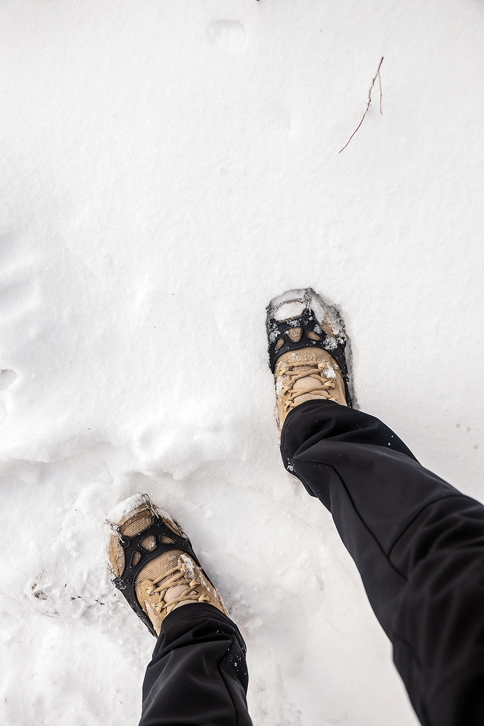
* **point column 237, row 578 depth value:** 29.4 inches
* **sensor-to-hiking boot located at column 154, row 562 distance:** 29.3 inches
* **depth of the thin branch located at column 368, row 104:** 26.7 inches
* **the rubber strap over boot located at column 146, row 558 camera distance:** 29.4 inches
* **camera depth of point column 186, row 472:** 28.0 inches
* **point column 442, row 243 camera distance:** 27.1 inches
